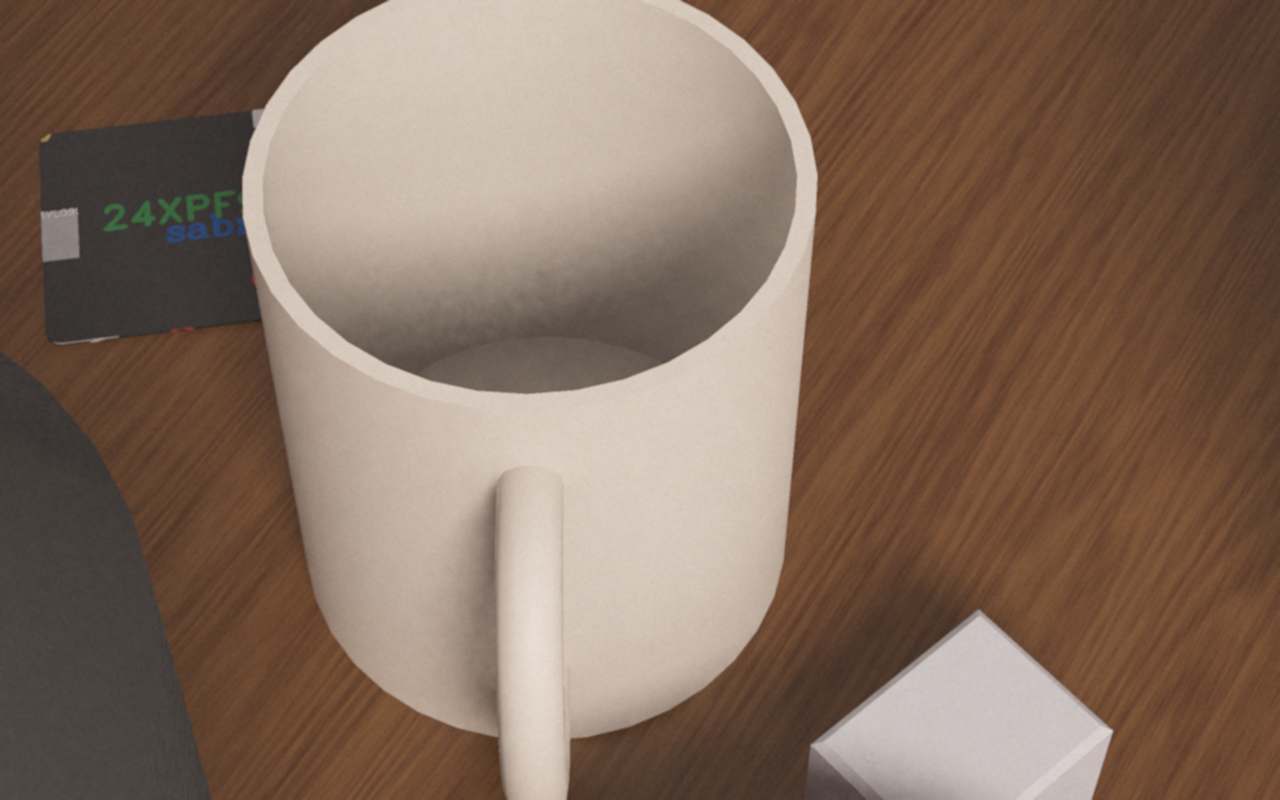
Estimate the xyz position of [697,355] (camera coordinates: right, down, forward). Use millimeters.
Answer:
(8, -6, 386)

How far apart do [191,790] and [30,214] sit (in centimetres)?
33.0

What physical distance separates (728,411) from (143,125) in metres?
0.19

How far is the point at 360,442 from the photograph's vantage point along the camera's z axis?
401 mm

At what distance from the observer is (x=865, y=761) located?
0.43m

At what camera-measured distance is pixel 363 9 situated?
22.12 inches

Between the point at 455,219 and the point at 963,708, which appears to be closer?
the point at 963,708

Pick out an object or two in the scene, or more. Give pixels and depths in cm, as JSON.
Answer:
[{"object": "mug", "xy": [536, 274], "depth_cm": 49.1}]

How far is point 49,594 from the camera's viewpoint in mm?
193

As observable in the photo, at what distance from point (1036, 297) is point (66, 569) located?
13.57 inches

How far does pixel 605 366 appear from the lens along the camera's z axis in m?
0.50

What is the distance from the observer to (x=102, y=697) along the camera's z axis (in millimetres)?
195

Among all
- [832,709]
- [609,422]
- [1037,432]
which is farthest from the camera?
[1037,432]

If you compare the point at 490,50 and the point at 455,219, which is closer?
the point at 490,50

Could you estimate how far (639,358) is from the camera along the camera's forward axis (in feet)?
1.65

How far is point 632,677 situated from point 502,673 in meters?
0.07

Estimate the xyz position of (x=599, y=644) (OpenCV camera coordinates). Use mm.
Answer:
(-7, 40, 437)

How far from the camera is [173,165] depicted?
535 mm
